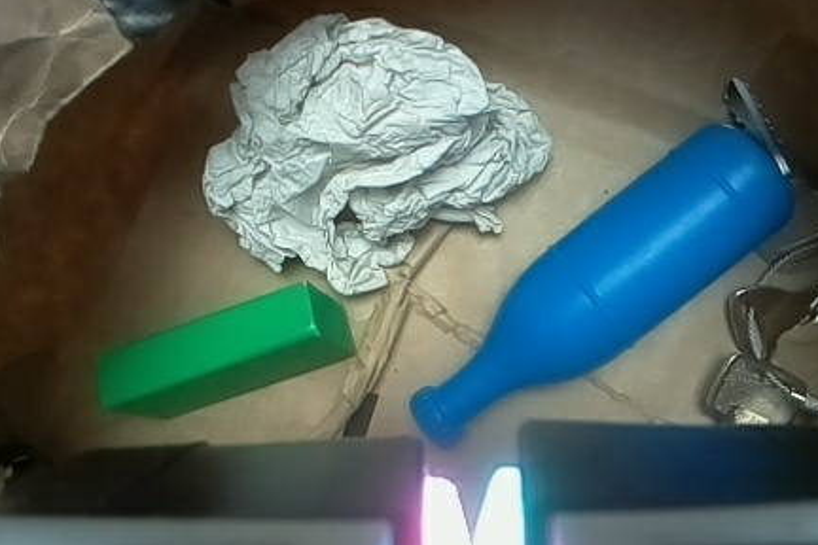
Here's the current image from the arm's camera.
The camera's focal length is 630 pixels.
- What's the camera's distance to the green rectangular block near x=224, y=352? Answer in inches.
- 6.2 in
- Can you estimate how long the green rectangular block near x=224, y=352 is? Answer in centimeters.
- 6.8 cm
